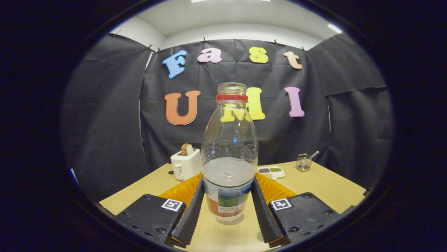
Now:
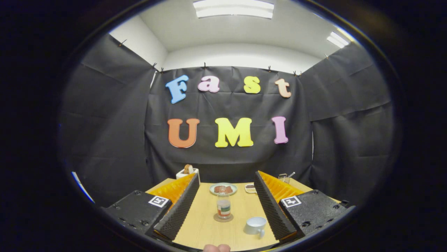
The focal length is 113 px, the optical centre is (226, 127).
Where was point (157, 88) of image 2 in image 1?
[153, 66]
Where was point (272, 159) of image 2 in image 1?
[287, 136]
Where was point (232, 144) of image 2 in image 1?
[240, 118]
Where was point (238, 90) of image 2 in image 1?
[243, 60]
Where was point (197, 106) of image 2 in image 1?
[197, 78]
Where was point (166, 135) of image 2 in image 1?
[163, 112]
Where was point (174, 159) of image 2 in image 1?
[172, 139]
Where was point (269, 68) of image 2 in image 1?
[274, 41]
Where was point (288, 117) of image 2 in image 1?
[302, 88]
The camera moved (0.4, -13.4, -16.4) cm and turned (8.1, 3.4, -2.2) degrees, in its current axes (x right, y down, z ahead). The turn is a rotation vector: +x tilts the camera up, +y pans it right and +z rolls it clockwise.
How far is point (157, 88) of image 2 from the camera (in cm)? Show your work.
Match in image 1: (153, 66)
Lens distortion: too large to triangulate
Depth ≈ 102.2 cm
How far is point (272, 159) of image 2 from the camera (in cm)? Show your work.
Match in image 1: (287, 136)
Lens distortion: too large to triangulate
Depth ≈ 97.8 cm
